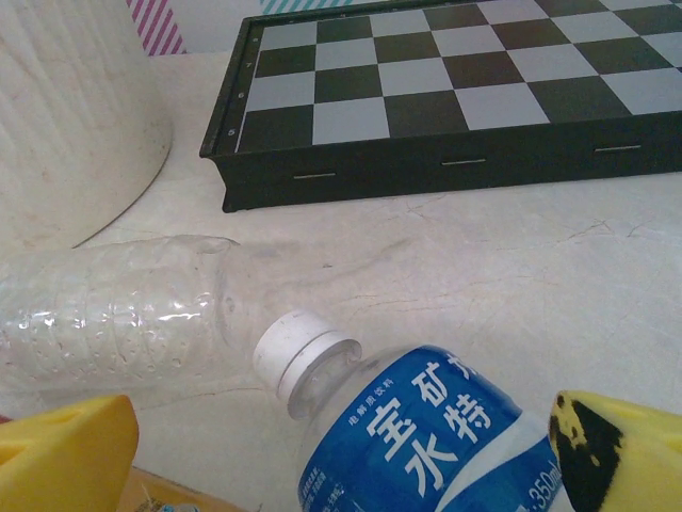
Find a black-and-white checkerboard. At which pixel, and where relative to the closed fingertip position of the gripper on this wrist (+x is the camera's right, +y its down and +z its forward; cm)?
(448,96), offset (6.0, -12.3, 13.5)

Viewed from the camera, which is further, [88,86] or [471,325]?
[88,86]

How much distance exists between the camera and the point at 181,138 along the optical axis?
0.306m

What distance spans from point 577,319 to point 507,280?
0.033 m

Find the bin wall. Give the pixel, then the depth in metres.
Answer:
(64, 118), 0.204 metres

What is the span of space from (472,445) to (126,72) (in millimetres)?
253

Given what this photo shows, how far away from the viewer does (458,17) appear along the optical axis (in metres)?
0.294

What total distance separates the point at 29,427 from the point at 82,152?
0.608 feet

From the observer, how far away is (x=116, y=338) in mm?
151

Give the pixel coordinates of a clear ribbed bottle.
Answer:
(108, 309)

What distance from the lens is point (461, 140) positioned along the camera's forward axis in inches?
8.27

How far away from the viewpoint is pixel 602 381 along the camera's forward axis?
0.162 metres

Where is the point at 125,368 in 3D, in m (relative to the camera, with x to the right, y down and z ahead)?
(-0.079, 0.042, 0.156)

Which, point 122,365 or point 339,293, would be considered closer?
point 122,365

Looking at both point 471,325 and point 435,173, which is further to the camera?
point 435,173

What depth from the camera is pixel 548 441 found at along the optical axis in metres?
0.100

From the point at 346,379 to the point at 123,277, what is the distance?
9.2cm

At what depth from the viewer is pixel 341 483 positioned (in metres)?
0.096

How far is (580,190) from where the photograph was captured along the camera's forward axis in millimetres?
229

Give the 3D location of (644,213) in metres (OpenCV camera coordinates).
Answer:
(0.159, -0.022, 0.214)
